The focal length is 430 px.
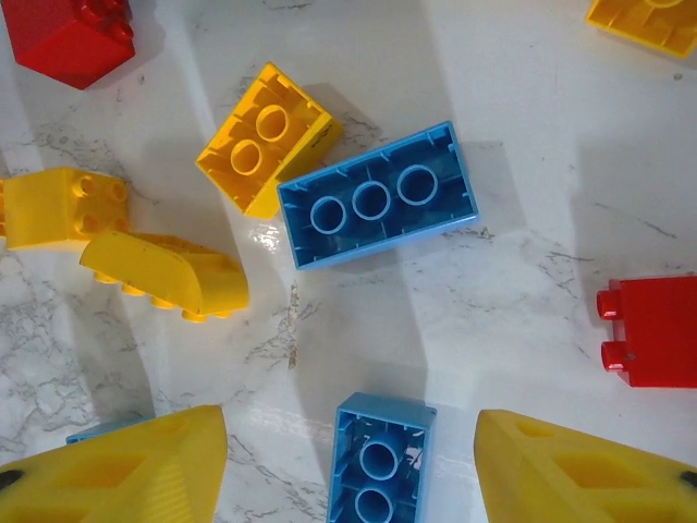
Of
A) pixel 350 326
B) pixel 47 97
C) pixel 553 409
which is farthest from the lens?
pixel 47 97

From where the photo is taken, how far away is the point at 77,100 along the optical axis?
0.218 m

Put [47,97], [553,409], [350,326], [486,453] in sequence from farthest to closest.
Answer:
1. [47,97]
2. [350,326]
3. [553,409]
4. [486,453]

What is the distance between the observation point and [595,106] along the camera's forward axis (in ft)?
0.460

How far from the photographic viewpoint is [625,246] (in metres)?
0.137

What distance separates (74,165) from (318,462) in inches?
7.47

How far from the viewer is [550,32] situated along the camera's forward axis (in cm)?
14.5

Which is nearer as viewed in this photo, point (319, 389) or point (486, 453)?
point (486, 453)

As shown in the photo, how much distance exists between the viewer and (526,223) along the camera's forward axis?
0.147 metres

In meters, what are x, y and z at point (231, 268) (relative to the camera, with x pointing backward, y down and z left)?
(-0.180, 0.001, 0.049)

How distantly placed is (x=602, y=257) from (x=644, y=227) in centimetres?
1.5

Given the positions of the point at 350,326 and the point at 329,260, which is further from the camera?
the point at 350,326

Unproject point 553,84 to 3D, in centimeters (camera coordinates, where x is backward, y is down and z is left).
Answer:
(-14.4, -6.1, -7.0)

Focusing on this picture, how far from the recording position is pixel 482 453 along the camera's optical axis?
0.089 meters

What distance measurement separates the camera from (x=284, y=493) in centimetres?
17.8

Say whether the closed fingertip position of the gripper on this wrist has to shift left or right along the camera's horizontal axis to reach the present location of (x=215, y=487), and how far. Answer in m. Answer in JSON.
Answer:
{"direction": "left", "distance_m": 0.028}

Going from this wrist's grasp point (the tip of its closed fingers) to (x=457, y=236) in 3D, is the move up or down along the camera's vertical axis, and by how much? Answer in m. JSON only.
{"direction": "up", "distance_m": 0.046}

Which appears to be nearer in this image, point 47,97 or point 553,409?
point 553,409

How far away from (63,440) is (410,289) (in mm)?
199

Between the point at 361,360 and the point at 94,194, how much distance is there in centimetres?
13.7

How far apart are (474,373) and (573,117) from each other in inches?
3.69

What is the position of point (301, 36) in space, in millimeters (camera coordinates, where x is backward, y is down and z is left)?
(-176, -94, 19)

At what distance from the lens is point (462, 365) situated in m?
0.154

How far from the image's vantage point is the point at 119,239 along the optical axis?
167 millimetres

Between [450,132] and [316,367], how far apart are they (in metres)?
0.102

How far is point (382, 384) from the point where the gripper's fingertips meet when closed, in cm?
7.3

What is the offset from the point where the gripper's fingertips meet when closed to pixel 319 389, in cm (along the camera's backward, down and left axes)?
(-8.0, 1.4, 1.2)
